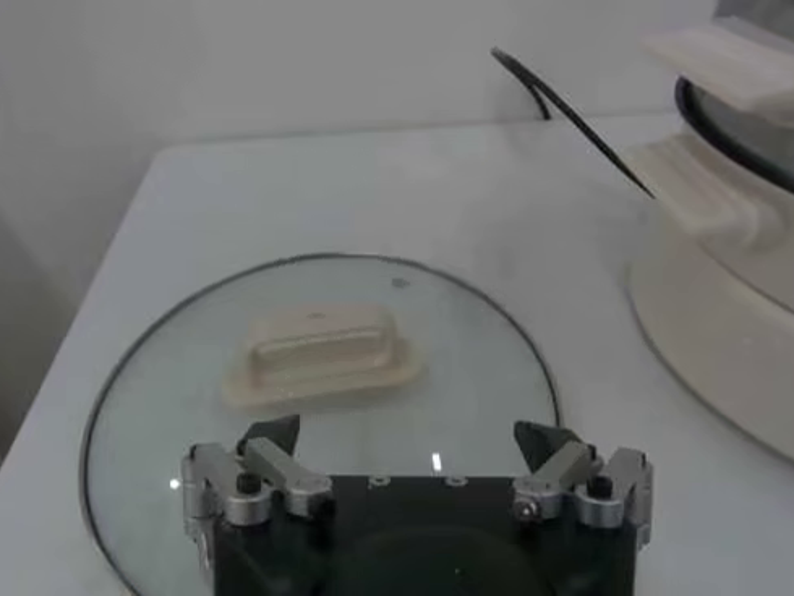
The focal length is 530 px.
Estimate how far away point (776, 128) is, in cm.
22.8
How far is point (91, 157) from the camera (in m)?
0.594
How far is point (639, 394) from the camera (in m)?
0.328
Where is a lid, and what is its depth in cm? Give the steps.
Location: (426, 425)
Endpoints: (81, 484), (516, 324)
Size in pixels = sqrt((516 - 81)^2 + (484 - 324)^2) = 463 px
True size ≈ 28.1 cm
Depth = focal length * true size / size in pixels = 530 * 28.1 / 463 = 32.2 cm
